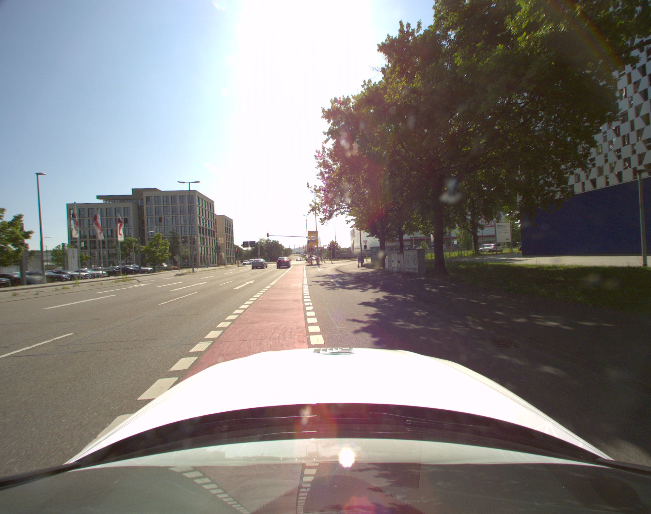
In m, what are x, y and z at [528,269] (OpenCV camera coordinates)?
(10.23, 0.70, 12.56)

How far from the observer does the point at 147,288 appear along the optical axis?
13.2 meters

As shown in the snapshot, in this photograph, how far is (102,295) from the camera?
10923mm

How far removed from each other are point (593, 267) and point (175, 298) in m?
18.0

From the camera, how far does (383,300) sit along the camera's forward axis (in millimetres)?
8127

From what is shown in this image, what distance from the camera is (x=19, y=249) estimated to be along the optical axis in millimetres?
20510

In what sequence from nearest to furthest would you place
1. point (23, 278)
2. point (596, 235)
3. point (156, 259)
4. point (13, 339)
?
1. point (13, 339)
2. point (596, 235)
3. point (23, 278)
4. point (156, 259)

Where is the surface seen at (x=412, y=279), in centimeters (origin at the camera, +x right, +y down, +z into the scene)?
(445, 126, 1314)

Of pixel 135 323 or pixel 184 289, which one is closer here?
pixel 135 323

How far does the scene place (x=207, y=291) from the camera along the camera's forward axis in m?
11.7

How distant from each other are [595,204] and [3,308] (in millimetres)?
32562

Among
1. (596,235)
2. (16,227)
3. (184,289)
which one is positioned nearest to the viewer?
(184,289)

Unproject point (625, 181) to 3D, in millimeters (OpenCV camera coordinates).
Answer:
(19434, -4845, 16055)

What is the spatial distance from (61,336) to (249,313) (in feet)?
12.1

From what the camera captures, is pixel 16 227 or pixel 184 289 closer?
pixel 184 289

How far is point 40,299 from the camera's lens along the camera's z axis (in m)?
10.2

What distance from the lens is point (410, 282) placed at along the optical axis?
1213 cm

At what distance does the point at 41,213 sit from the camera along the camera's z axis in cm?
2271

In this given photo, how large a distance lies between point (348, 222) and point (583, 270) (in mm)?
18790

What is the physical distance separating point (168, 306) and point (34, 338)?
3.23 meters

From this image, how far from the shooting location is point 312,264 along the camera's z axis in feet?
135

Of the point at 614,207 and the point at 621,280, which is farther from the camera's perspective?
the point at 614,207

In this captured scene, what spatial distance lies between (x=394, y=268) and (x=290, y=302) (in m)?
12.2
